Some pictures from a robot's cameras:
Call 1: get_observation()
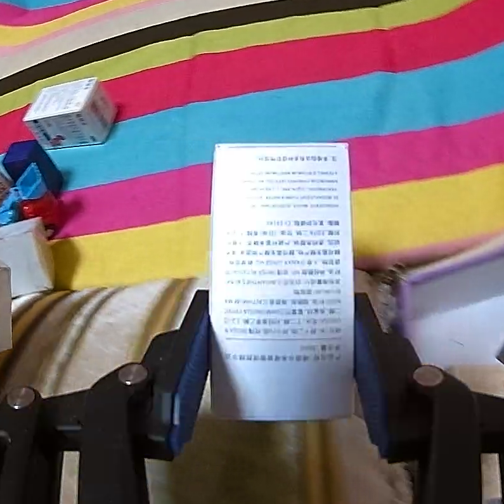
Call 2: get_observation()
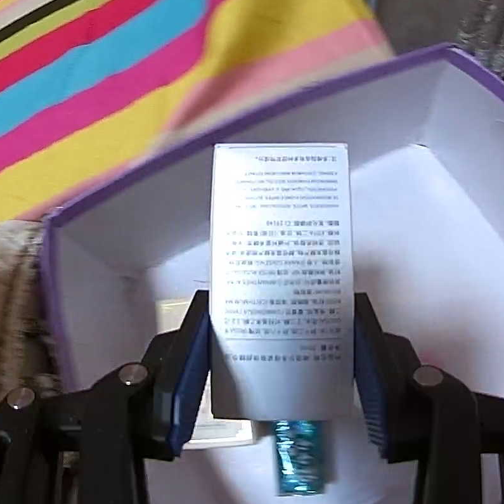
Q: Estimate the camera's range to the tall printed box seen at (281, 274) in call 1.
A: 0.10m
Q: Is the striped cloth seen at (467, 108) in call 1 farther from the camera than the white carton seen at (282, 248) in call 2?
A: yes
